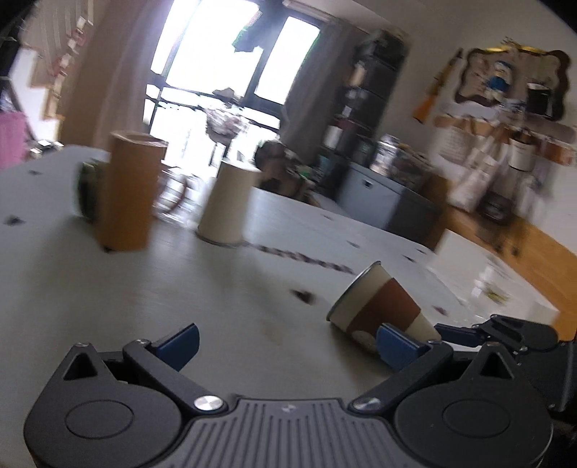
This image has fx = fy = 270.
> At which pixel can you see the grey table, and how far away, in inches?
(180, 288), 9.4in
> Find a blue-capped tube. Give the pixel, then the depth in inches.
blue-capped tube not visible
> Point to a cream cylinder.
(227, 202)
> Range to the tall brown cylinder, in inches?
8.7in
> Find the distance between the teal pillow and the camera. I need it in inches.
not visible
